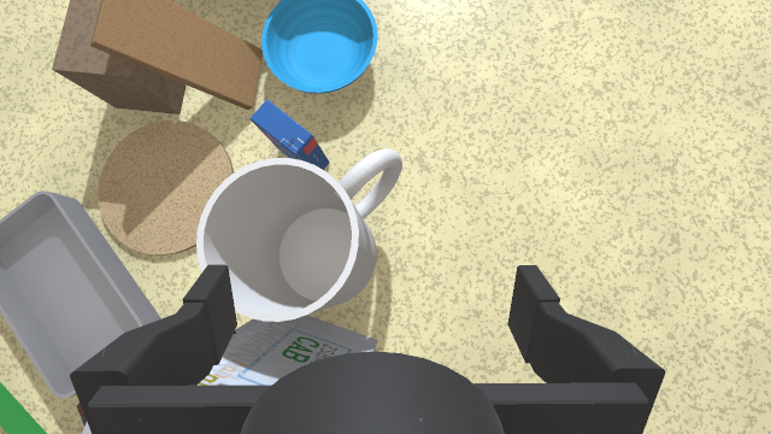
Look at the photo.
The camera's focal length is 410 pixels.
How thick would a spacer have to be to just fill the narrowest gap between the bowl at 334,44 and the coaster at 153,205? roughly 6 centimeters
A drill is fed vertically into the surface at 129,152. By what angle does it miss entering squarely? roughly 0 degrees
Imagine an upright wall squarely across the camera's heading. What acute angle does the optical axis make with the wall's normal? roughly 81 degrees
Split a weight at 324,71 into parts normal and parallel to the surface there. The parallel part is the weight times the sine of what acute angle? roughly 1 degree
